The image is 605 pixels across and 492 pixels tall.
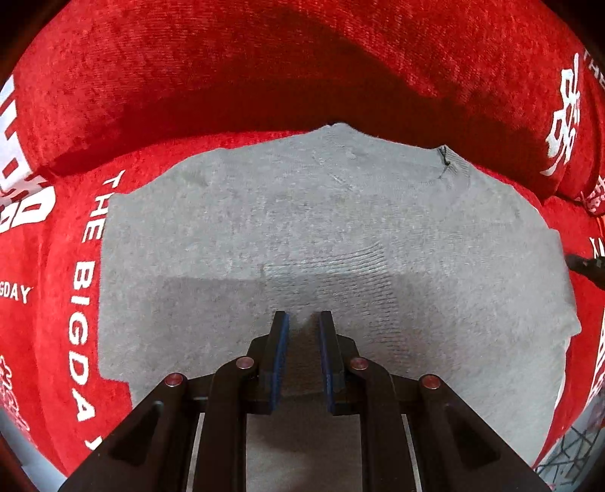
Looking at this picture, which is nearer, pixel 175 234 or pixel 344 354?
pixel 344 354

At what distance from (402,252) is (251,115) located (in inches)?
7.97

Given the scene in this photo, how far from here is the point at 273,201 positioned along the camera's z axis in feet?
0.575

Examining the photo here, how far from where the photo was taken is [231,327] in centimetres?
13.5

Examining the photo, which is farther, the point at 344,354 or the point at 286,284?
the point at 286,284

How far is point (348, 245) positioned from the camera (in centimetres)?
16.3

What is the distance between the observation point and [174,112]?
0.193 metres

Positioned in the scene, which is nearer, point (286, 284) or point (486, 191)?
point (286, 284)

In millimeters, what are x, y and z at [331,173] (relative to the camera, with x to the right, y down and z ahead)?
(26, -73, 193)

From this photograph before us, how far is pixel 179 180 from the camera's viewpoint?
0.179 metres

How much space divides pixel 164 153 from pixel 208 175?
0.115 metres

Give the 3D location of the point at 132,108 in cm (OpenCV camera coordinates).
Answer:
(-19.2, -16.8, 17.0)

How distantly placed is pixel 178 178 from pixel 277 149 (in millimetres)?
96

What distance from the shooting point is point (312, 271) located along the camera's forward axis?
6.07 inches

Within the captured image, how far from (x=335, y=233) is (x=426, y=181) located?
0.122 m

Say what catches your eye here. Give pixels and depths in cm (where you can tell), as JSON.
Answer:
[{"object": "red cushion", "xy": [68, 303]}, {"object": "matching back cushion", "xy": [265, 68], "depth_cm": 16.0}]

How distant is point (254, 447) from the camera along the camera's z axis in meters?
0.107

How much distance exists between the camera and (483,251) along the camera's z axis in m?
0.177
